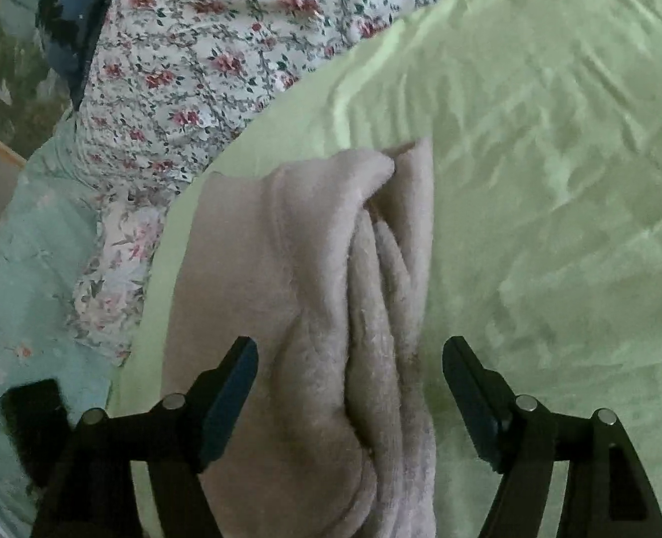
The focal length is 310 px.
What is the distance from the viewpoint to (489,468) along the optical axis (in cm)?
8.8

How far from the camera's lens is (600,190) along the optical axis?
3.64 inches

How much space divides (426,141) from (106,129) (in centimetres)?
61.2

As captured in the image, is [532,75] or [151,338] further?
[151,338]

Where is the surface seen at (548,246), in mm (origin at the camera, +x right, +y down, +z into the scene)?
(94, -9, 109)

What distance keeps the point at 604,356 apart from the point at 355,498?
0.354 feet

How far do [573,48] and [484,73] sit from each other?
6.9cm

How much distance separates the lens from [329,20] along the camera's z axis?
0.28m

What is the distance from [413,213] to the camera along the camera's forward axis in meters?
0.17

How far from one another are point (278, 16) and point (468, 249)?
13.73 inches

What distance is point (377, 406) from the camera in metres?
0.12

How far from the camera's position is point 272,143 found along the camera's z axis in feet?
1.15

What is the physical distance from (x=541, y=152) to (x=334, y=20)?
301 mm

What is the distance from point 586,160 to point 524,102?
0.06m

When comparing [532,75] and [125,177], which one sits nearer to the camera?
[532,75]

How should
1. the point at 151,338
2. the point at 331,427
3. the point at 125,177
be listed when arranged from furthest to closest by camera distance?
the point at 125,177 → the point at 151,338 → the point at 331,427

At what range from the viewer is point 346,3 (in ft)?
0.83

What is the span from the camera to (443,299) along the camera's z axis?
0.14 meters

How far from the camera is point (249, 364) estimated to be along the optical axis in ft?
0.34

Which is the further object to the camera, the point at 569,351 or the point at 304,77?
the point at 304,77

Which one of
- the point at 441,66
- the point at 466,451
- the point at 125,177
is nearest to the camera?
the point at 466,451

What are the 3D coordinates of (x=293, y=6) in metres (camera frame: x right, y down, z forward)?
(-0.050, -0.303, 0.258)

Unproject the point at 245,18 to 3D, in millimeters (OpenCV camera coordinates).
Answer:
(-113, -308, 277)
